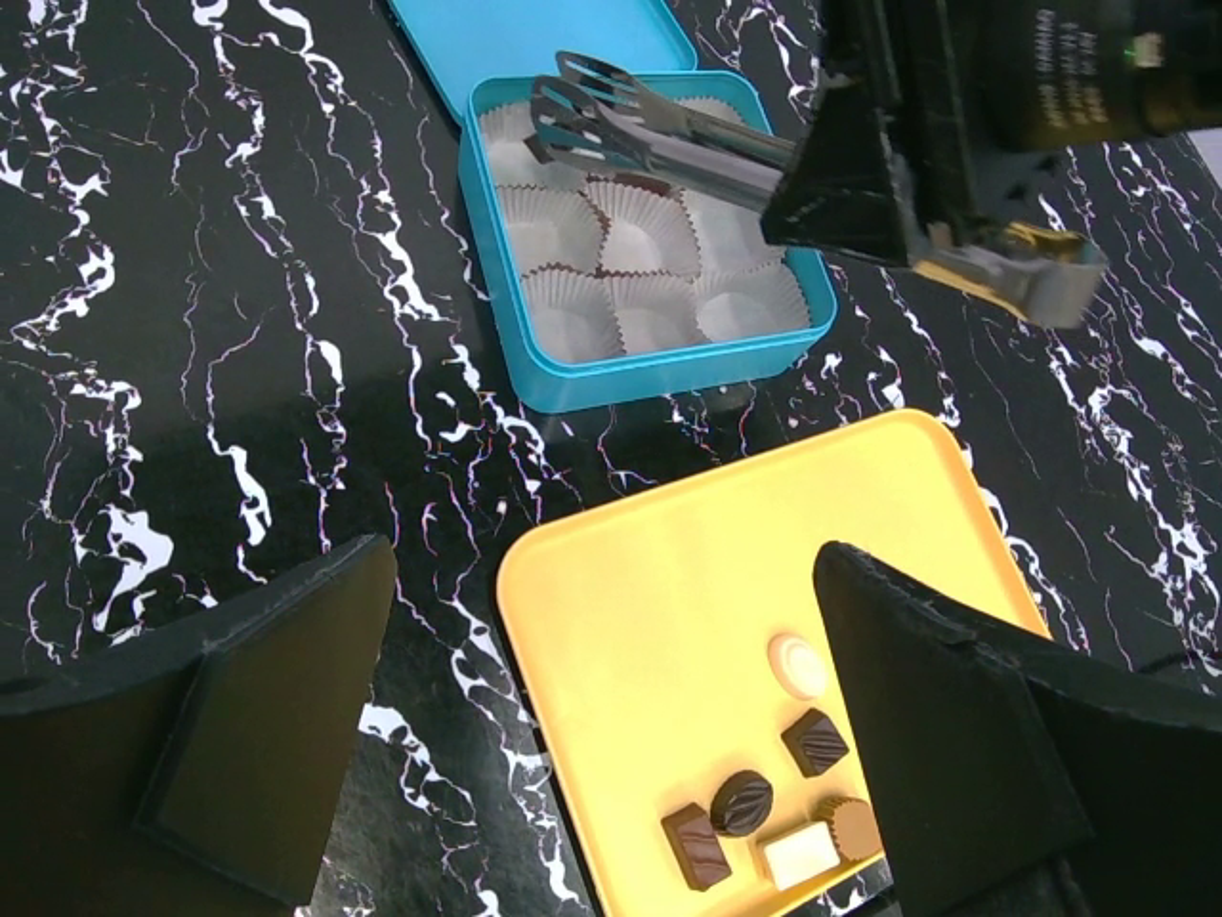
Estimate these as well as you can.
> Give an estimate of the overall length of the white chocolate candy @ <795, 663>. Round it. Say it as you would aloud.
Four centimetres.
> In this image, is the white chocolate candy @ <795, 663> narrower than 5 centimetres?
Yes.
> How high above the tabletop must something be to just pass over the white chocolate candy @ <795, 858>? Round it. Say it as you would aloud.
Two centimetres.
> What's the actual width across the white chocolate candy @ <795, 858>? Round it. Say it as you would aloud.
Two centimetres.
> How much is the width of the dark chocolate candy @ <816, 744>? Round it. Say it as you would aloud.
Three centimetres.
